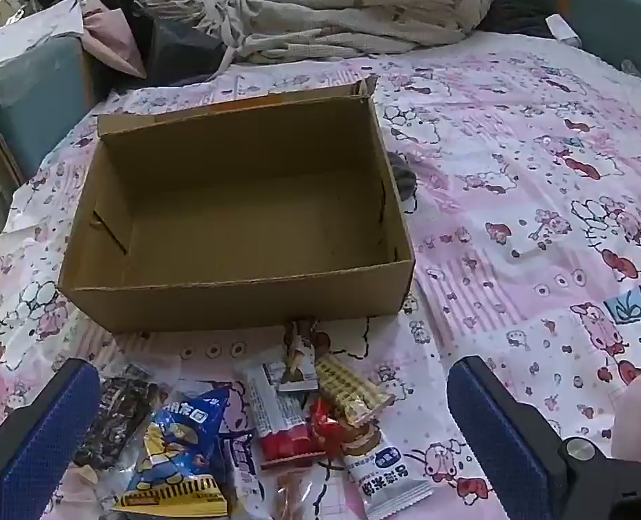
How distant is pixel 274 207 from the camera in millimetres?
447

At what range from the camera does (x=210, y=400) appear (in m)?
0.274

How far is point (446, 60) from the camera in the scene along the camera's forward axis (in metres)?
0.928

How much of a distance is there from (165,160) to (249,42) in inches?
31.30

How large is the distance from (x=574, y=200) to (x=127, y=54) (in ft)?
3.573

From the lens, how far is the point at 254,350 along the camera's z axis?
1.178 feet

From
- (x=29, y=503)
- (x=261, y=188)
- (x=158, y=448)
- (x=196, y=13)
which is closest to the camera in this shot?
(x=29, y=503)

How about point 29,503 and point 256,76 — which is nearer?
point 29,503

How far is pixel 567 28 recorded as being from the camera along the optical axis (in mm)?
980

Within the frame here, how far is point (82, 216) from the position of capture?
13.43 inches

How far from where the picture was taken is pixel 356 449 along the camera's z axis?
264 millimetres

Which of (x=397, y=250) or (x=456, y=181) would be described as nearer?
(x=397, y=250)

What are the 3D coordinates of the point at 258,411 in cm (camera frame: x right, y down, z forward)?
(-4.3, 11.1, 29.7)

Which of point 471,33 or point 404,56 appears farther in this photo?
point 471,33

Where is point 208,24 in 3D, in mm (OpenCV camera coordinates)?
(-336, -737, 1152)

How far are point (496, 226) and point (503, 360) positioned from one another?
0.167m

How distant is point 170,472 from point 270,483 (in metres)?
0.070

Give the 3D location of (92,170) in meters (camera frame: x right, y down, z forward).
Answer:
(-0.219, -0.086, 0.364)

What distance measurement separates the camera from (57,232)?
1.665 feet

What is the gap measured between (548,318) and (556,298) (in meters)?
0.027

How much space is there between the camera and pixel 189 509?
218mm

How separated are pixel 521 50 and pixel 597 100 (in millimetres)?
360

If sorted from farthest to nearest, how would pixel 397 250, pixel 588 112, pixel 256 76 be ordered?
pixel 256 76 → pixel 588 112 → pixel 397 250
